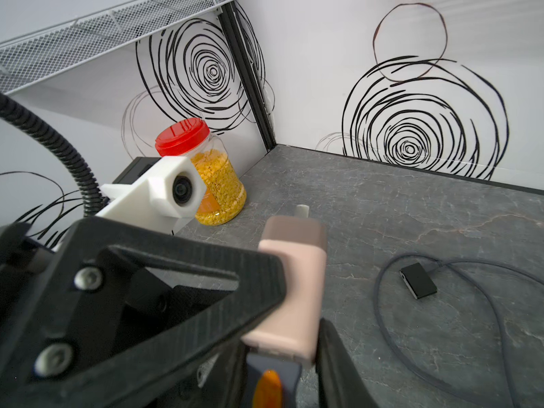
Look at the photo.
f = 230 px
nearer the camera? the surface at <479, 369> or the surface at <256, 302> the surface at <256, 302>
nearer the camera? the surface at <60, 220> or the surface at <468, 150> the surface at <468, 150>
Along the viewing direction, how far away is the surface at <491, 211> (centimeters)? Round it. 35 cm
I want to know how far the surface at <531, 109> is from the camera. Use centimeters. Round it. 32 cm
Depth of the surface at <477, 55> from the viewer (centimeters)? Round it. 33 cm
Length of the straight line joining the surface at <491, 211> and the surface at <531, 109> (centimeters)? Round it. 15 cm
